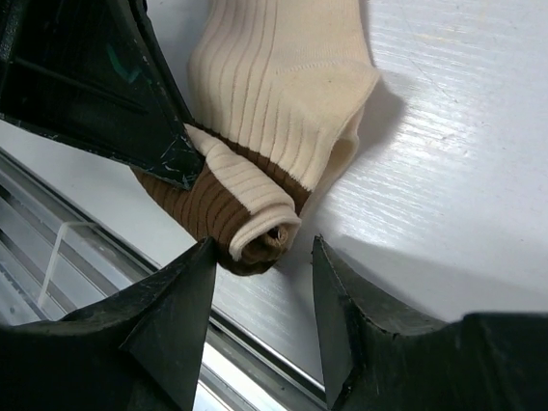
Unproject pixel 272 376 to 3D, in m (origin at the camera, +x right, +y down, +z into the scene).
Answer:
(-0.001, 0.074, 0.163)

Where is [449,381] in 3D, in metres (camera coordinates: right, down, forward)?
(0.017, 0.017, 0.037)

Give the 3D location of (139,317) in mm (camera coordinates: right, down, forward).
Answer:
(-27, 22, 75)

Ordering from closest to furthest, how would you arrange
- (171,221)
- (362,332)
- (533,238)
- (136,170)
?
(362,332)
(533,238)
(136,170)
(171,221)

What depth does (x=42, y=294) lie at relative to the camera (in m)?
0.258

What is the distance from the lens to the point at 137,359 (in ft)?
0.222

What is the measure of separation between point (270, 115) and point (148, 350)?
0.343 ft

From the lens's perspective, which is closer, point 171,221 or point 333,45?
point 333,45

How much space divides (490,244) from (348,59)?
0.273 feet

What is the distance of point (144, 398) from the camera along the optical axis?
2.84 inches

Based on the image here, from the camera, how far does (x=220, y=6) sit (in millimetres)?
183

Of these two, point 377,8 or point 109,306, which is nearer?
point 109,306

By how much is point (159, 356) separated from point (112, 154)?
0.101 metres

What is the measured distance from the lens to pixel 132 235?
22.0 centimetres

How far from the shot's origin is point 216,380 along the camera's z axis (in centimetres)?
17.6

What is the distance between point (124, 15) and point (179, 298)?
0.110 metres

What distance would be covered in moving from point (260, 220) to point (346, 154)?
0.136ft

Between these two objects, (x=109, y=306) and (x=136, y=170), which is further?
(x=136, y=170)

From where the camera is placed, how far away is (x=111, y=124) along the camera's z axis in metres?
0.156

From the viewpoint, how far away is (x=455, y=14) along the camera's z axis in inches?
5.36

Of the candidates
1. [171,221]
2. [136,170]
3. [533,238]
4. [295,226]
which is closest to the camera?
[533,238]

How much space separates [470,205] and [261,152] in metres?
0.082

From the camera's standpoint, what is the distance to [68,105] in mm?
153
